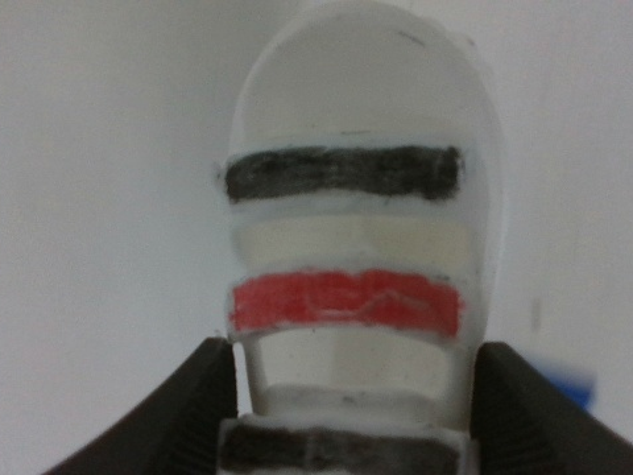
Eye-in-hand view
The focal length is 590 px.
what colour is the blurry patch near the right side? it's blue.
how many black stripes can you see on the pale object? there are two black stripes.
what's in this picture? a pale, rounded object with black and red stripes sits between dark gripper fingers, over a plain light surface.
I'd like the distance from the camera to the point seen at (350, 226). 4.0 inches.
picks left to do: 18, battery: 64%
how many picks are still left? 18 picks
